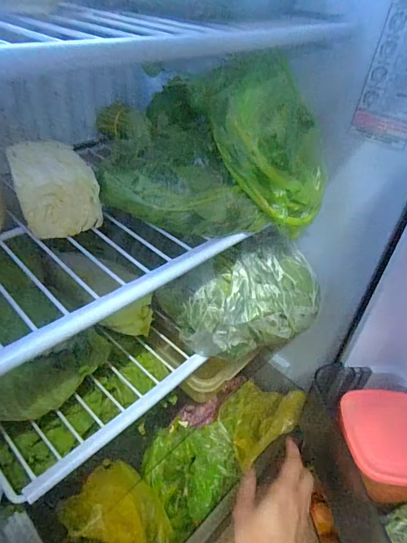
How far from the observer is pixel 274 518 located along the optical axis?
0.367m

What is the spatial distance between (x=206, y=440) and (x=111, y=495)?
0.535 feet

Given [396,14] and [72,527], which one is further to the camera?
[72,527]

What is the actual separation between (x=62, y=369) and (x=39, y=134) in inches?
12.00

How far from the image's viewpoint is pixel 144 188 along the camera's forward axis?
347mm

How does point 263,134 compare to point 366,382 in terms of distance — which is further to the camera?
point 366,382

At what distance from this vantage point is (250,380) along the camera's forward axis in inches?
26.63

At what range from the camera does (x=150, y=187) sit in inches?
13.65

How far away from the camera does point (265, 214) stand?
0.359 metres

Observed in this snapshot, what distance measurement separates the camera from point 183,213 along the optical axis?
1.133ft

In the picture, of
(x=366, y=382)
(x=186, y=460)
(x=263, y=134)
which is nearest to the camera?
(x=263, y=134)

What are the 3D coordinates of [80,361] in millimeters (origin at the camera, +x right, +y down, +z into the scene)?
(-118, 86, 358)

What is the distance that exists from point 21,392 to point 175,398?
0.866 ft

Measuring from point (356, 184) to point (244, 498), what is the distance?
0.365 metres

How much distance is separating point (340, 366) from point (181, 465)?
277 mm

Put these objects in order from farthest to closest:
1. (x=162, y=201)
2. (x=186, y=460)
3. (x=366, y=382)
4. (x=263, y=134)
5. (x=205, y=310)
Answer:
(x=186, y=460)
(x=366, y=382)
(x=205, y=310)
(x=162, y=201)
(x=263, y=134)

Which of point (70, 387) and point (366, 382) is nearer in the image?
point (70, 387)

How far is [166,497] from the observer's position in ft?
1.766

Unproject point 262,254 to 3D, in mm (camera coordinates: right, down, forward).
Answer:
(69, -20, 433)

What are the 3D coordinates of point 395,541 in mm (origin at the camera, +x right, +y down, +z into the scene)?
(195, 273, 379)

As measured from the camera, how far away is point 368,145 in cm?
40.1

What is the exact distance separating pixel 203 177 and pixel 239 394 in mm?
439

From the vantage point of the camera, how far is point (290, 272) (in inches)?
17.07
